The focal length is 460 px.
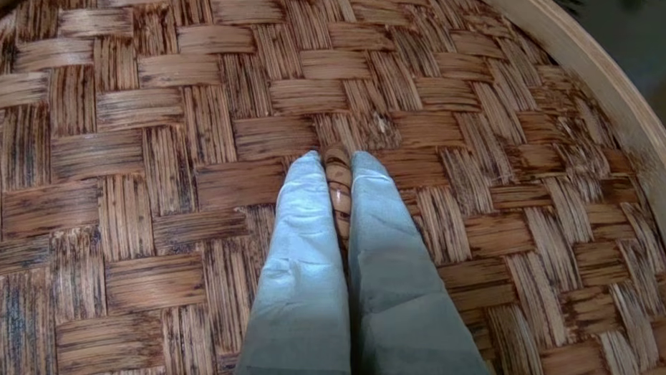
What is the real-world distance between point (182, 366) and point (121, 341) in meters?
0.018

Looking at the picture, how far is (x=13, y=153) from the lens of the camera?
0.135 meters

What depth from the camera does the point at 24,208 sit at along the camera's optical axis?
0.130 m

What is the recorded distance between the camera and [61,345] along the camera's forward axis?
0.395 ft

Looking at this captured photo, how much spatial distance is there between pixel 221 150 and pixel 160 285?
0.160 ft

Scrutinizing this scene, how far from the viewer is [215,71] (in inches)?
6.43

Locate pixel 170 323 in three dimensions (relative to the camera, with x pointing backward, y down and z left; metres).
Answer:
(-0.128, 0.039, 0.047)

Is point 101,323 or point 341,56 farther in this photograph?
point 341,56

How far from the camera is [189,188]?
14.5cm

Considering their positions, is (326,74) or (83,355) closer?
(83,355)

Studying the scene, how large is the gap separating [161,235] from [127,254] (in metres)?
0.011

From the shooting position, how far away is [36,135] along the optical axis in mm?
139

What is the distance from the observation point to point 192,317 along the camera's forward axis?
0.427ft

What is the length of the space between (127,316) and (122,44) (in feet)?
0.311

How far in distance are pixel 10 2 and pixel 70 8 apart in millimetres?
19

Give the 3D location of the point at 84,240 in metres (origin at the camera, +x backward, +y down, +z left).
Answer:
(-0.131, 0.016, 0.074)

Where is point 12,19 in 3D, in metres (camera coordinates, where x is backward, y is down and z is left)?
(-0.149, -0.059, 0.112)

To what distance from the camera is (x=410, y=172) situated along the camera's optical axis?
167 millimetres

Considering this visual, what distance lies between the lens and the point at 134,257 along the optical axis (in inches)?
5.22

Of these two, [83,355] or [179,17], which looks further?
[179,17]

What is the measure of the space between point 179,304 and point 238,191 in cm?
4.0
